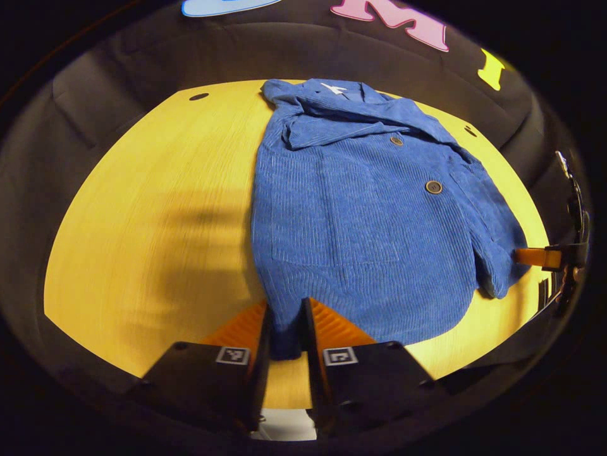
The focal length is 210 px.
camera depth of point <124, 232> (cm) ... 16.7
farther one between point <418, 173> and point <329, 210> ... point <418, 173>
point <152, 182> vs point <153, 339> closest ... point <153, 339>
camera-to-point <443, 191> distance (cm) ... 20.0
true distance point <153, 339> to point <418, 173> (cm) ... 35.5
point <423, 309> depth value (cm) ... 13.8
